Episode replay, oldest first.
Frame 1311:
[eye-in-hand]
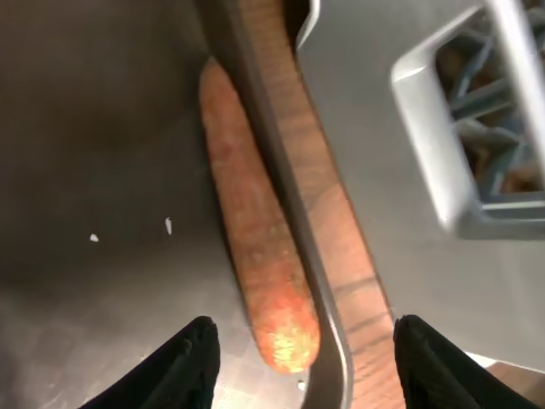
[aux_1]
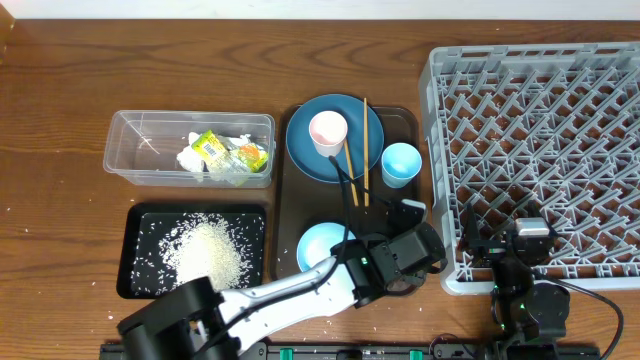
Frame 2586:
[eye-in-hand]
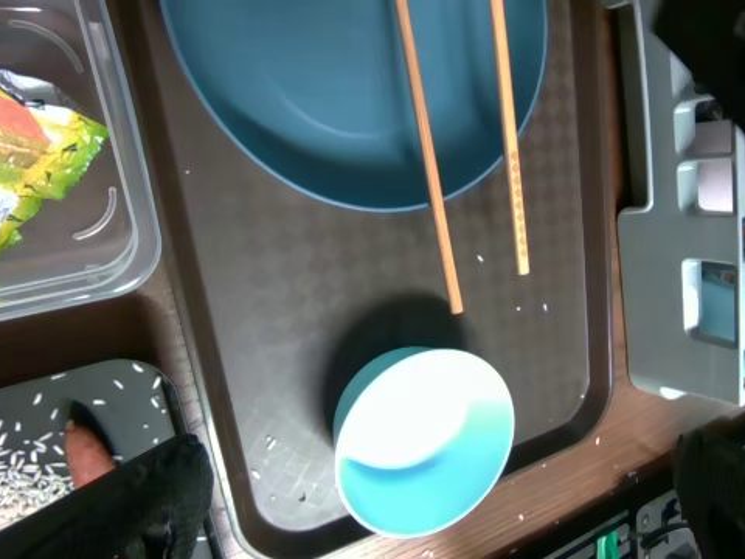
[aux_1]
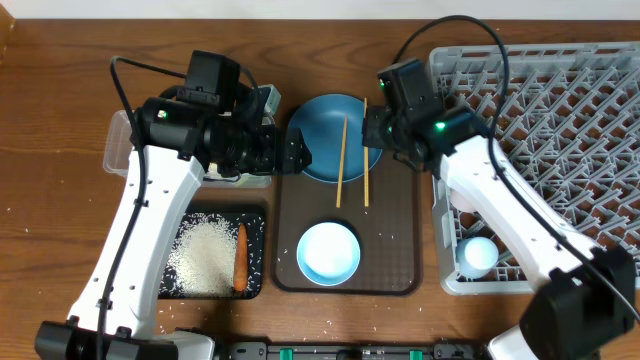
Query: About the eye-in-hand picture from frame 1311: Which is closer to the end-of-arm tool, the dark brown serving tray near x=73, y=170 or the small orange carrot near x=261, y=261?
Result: the small orange carrot
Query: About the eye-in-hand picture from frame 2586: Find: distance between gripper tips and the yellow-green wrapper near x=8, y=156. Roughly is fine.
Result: 21 cm
